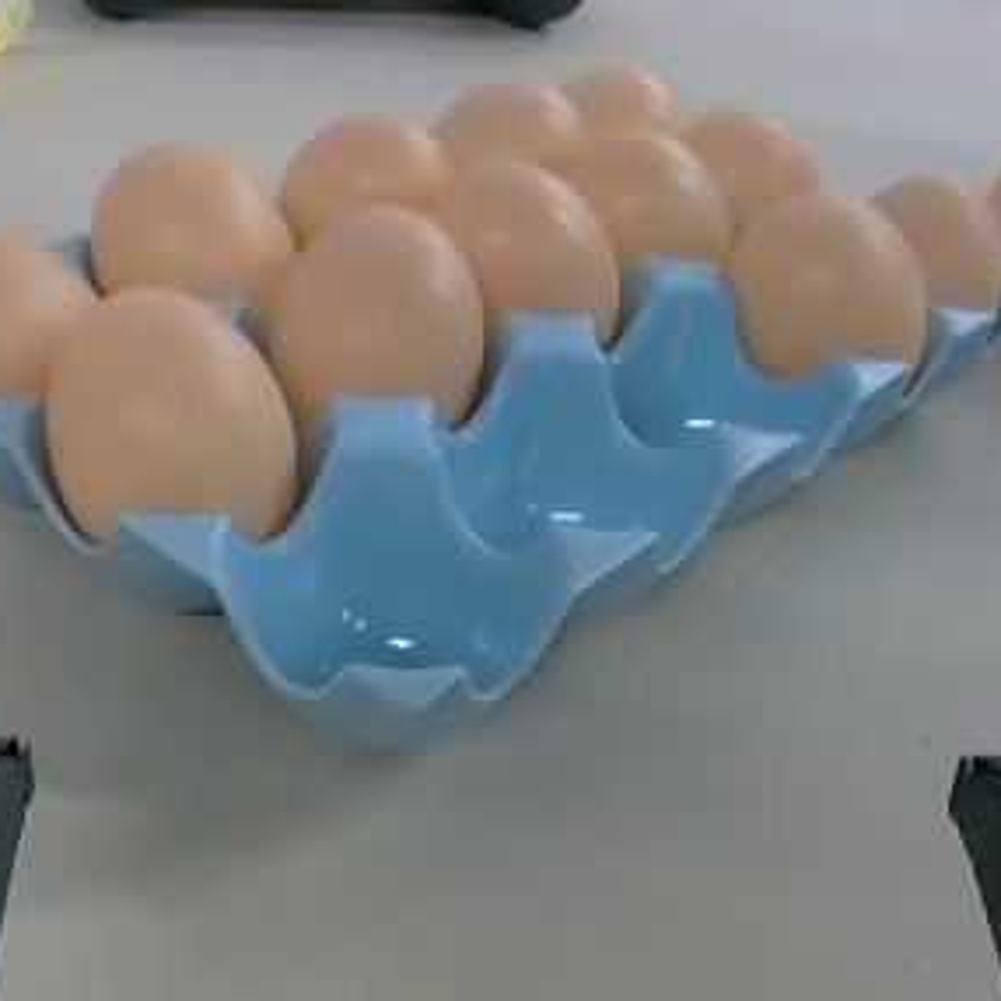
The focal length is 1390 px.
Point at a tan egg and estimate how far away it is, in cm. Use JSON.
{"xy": [379, 313], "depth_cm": 22.2}
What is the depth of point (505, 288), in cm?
23.9
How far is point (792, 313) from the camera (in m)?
0.264
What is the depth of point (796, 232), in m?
0.271
